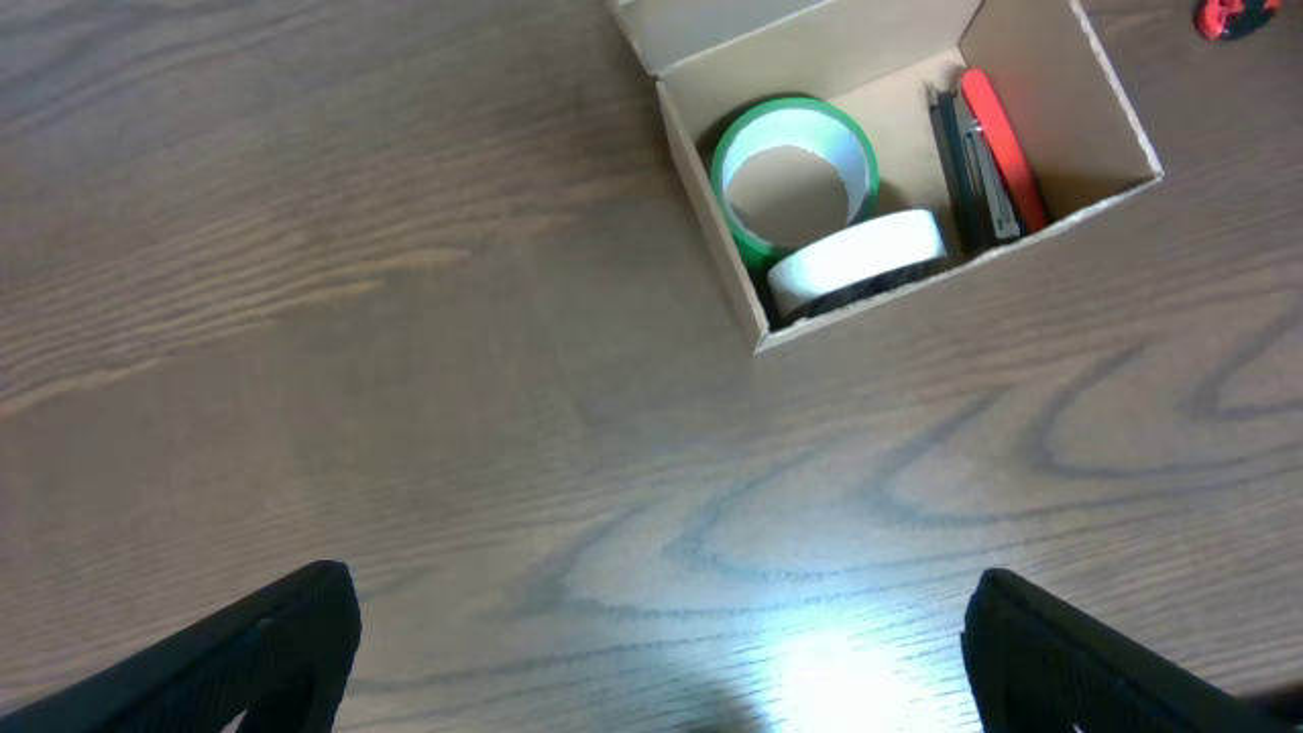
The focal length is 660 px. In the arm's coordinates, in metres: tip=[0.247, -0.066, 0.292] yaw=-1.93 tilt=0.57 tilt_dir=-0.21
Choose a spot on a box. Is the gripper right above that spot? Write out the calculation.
Box: pixel (729, 51)
Where the gripper would land: (698, 478)
Error right in the picture ≈ 0.015 m
Error up in the picture ≈ 0.212 m
Picture right, in the arm's axes = (cos(yaw), sin(yaw)) = (cos(-1.93), sin(-1.93)) = (-0.352, -0.936)
Picture up, in the arm's axes = (-sin(yaw), cos(yaw)) = (0.936, -0.352)
Move = error right · picture right + error up · picture up = 0.015 · (-0.352, -0.936) + 0.212 · (0.936, -0.352) = (0.193, -0.089) m
Target = tip + move = (0.247, -0.066) + (0.193, -0.089) = (0.440, -0.155) m
Length of the move = √(0.193² + (-0.089)²) = 0.213 m
Lined up (within 0.02 m)? 0.213 ≥ 0.02, so no
